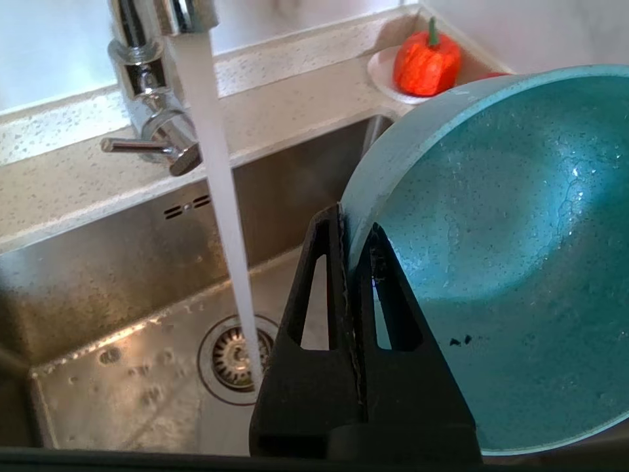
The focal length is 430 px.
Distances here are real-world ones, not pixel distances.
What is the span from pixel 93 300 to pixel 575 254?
18.18 inches

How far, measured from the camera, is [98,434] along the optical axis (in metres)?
0.474

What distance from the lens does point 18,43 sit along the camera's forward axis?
0.345 meters

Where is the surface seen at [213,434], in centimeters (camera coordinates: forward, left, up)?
(49.2, 11.7, -22.9)

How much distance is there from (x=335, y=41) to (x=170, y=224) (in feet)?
0.953

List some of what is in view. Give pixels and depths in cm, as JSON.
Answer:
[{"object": "drain", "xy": [234, 357], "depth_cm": 54.5}, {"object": "white saucer", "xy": [384, 76], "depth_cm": 51.8}, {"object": "chrome tap", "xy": [156, 118], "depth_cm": 35.2}, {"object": "sink", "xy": [77, 275], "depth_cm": 42.7}, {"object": "teal-blue bowl", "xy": [534, 262], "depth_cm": 16.9}]

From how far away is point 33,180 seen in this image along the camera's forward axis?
39.5 centimetres

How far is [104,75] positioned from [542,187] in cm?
39.8

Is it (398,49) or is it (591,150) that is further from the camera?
(398,49)

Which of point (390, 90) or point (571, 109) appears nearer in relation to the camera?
point (571, 109)

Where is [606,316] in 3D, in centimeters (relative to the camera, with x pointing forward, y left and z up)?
(14.8, -9.9, -2.7)

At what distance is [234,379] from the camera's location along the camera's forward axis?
53.2 cm

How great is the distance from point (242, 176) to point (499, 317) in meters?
0.342

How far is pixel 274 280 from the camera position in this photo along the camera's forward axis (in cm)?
60.8

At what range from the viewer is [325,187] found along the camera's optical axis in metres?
0.562

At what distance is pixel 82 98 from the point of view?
0.403 metres

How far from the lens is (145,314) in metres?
0.547
